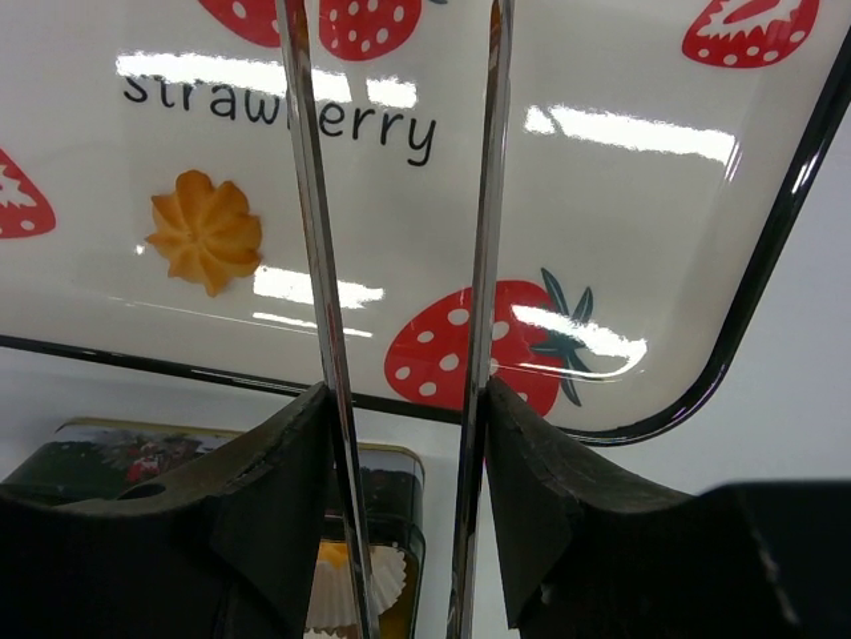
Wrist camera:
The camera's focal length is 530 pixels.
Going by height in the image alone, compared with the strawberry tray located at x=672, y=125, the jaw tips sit lower.
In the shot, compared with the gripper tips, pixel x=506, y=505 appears lower.
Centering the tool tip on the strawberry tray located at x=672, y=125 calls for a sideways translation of 8.9 cm right.
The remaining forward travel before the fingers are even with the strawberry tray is 8.4 cm.
